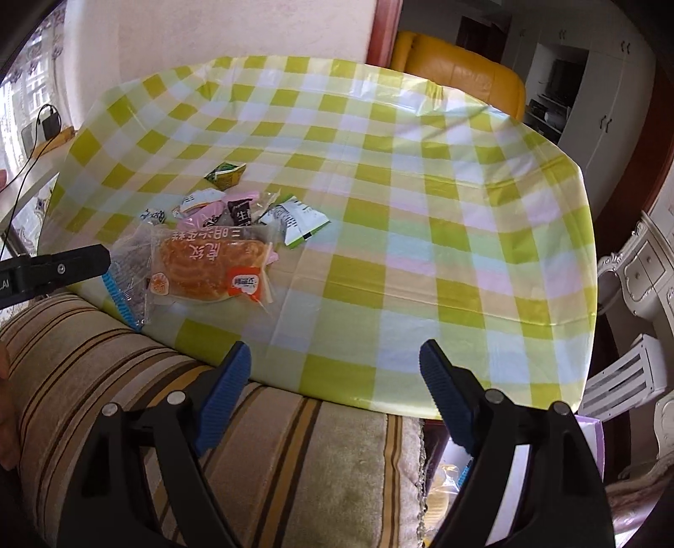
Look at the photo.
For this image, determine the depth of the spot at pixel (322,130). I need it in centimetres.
45.9 cm or so.

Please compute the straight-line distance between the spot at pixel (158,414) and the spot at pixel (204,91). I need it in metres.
Looks like 0.700 m.

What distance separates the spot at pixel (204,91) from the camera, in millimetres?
Roughly 460 mm.

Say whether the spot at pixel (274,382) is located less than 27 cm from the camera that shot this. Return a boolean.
True

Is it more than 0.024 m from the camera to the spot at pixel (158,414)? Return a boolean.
True

